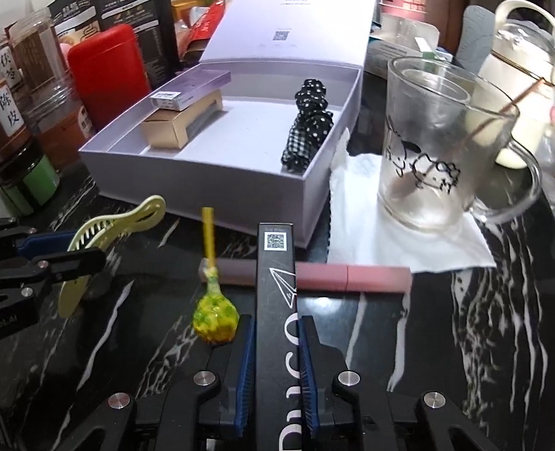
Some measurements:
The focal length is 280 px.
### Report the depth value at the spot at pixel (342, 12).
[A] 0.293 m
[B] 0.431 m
A

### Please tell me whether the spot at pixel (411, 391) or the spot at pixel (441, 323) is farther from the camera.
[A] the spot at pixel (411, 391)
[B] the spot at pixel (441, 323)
B

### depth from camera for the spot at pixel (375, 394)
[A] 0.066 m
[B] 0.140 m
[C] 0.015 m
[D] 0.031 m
A

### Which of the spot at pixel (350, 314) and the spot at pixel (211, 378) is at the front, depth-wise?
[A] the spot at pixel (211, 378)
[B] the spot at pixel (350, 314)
A

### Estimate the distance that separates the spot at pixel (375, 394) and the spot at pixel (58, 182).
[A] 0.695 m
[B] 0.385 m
B

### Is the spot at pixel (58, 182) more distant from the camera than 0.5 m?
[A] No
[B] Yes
A

